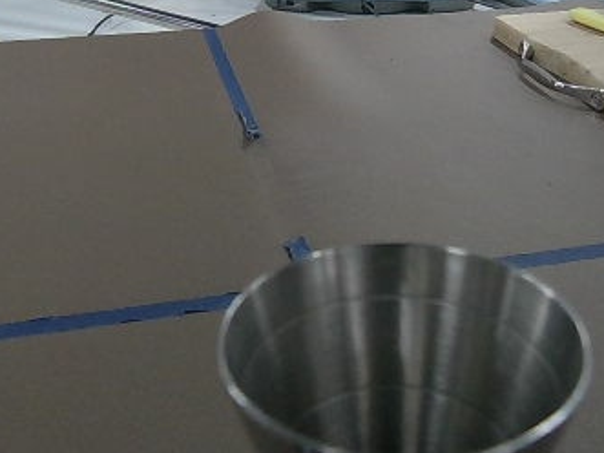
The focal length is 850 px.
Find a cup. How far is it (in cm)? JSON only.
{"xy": [404, 397], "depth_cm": 21.3}
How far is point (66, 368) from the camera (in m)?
0.291
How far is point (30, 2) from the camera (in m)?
1.208
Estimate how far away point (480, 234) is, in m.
0.376
